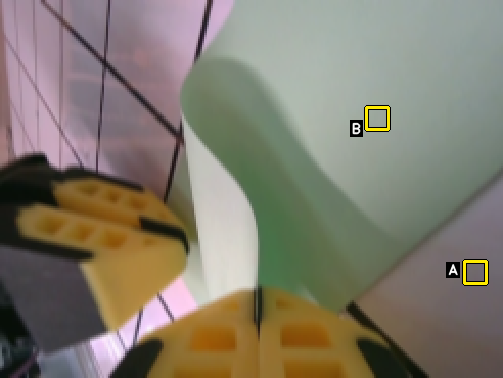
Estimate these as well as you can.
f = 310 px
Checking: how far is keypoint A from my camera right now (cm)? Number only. 6.7
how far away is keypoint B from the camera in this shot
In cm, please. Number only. 7.8
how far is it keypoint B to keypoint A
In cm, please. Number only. 4.1
